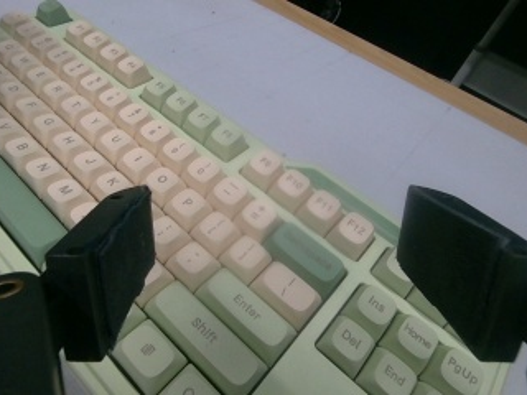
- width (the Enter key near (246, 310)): 1.6 centimeters.
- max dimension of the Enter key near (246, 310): 4.0 centimeters.
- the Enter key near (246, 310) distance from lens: 14.2 centimeters.
